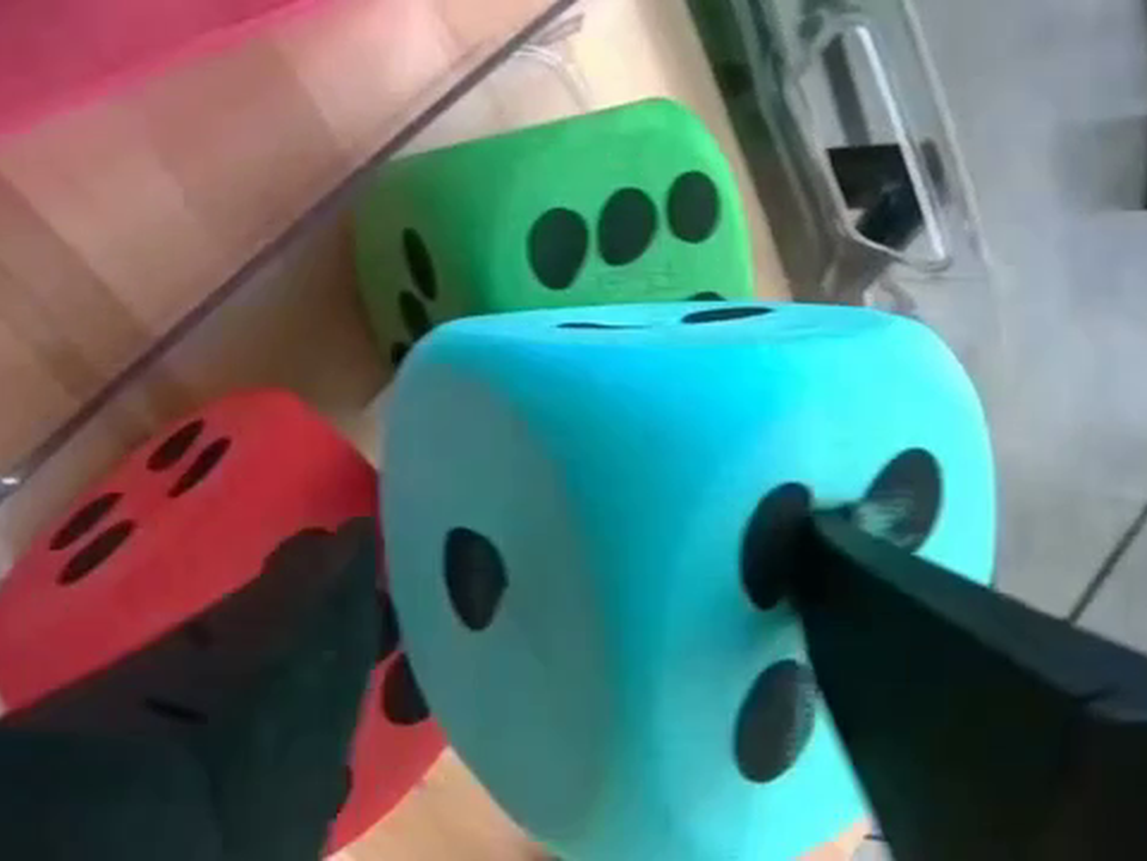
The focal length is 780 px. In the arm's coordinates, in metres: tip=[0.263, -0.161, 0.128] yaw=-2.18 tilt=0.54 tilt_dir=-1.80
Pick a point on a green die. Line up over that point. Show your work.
Green die: pixel (553, 228)
Spot straight below the gripper: (600, 555)
Error right in the image: about 0.027 m (measured in the arm's xy plane; from this camera angle, the point appears left of the landing spot)
Error up in the image: about 0.049 m
Image right, in the arm's axes = (cos(yaw), sin(yaw)) = (cos(-2.18), sin(-2.18)) = (-0.572, -0.820)
Image up, in the arm's axes = (-sin(yaw), cos(yaw)) = (0.820, -0.572)
Move = error right * image right + error up * image up = 0.027 * (-0.572, -0.820) + 0.049 * (0.820, -0.572) = (0.025, -0.050) m
New position = tip + move = (0.263, -0.161) + (0.025, -0.050) = (0.288, -0.211) m
Length of the move = sqrt(0.025^2 + (-0.050)^2) = 0.056 m
Lined up to begin with (within 0.02 m)? 0.056 >= 0.02, so no
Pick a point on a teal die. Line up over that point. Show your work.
Teal die: pixel (648, 551)
Spot straight below the gripper: (600, 555)
Error right in the image: about -0.003 m
Error up in the image: about 0.005 m
Image right, in the arm's axes = (cos(yaw), sin(yaw)) = (cos(-2.18), sin(-2.18)) = (-0.572, -0.820)
Image up, in the arm's axes = (-sin(yaw), cos(yaw)) = (0.820, -0.572)
Move = error right * image right + error up * image up = -0.003 * (-0.572, -0.820) + 0.005 * (0.820, -0.572) = (0.006, 0.000) m
New position = tip + move = (0.263, -0.161) + (0.006, 0.000) = (0.269, -0.161) m
Length of the move = sqrt(0.006^2 + 0.000^2) = 0.006 m
Lined up to begin with (within 0.02 m)? 0.006 < 0.02, so yes
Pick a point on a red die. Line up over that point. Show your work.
Red die: pixel (149, 551)
Spot straight below the gripper: (600, 555)
Error right in the image: about -0.054 m
Error up in the image: about -0.012 m
Image right, in the arm's axes = (cos(yaw), sin(yaw)) = (cos(-2.18), sin(-2.18)) = (-0.572, -0.820)
Image up, in the arm's axes = (-sin(yaw), cos(yaw)) = (0.820, -0.572)
Move = error right * image right + error up * image up = -0.054 * (-0.572, -0.820) + (-0.012) * (0.820, -0.572) = (0.021, 0.051) m
New position = tip + move = (0.263, -0.161) + (0.021, 0.051) = (0.284, -0.110) m
Length of the move = sqrt(0.021^2 + 0.051^2) = 0.055 m
Lined up to begin with (within 0.02 m)? 0.055 >= 0.02, so no
